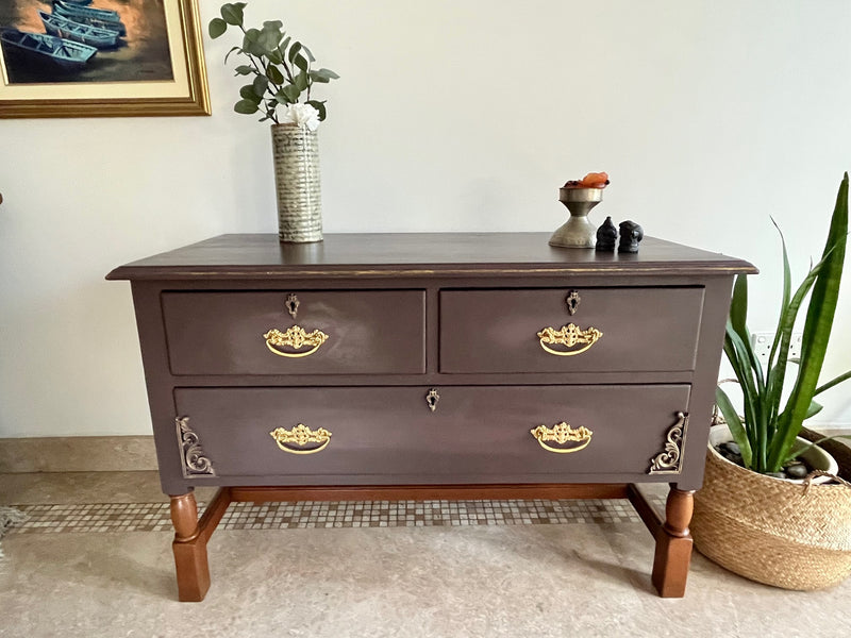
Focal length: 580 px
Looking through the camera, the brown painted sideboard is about 105.5 cm away.
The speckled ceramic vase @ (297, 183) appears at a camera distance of 122.3 cm.
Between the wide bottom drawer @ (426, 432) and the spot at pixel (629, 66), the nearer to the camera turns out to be the wide bottom drawer @ (426, 432).
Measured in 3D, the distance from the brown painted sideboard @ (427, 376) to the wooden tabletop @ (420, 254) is 22.7 cm.
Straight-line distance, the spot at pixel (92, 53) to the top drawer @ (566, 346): 126.5 cm.
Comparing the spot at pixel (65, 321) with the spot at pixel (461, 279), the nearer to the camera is the spot at pixel (461, 279).
